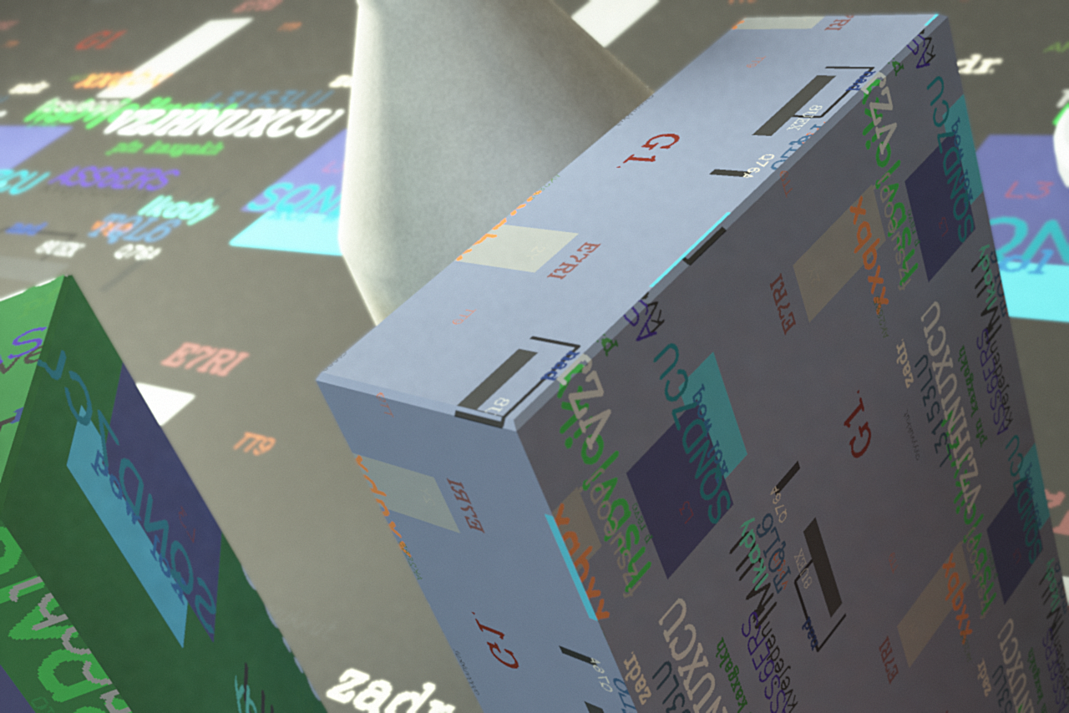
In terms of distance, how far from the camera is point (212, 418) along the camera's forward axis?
21.25 inches

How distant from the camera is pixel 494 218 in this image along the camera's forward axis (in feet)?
0.816

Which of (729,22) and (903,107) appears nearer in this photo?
(903,107)

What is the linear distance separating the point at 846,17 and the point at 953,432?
65 mm

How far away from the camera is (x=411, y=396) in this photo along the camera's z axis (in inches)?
6.73

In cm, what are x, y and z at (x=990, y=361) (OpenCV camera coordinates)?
(7.2, 0.1, 23.3)

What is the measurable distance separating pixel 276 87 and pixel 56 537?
67.5 cm

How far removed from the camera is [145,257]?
69.1 centimetres

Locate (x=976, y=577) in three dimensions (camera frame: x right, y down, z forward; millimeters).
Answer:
(72, 36, 240)

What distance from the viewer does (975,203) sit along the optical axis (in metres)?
0.222

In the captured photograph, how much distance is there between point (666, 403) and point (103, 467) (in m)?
0.089

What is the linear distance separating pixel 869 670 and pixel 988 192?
303mm

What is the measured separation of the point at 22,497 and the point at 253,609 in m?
0.083

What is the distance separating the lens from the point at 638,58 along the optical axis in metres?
0.689

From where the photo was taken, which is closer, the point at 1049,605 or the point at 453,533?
the point at 453,533

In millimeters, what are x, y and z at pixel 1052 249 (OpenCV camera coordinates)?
(157, -32, 449)

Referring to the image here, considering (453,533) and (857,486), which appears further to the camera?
(857,486)

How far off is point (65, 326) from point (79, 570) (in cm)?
4.5

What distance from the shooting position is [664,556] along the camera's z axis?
18.0 cm

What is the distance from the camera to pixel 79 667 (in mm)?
189

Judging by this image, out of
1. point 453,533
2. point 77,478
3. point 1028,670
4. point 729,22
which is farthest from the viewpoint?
point 729,22

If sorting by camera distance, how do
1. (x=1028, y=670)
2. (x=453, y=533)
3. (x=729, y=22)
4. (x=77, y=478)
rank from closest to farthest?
(x=453, y=533) < (x=77, y=478) < (x=1028, y=670) < (x=729, y=22)

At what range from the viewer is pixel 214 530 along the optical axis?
0.258 metres
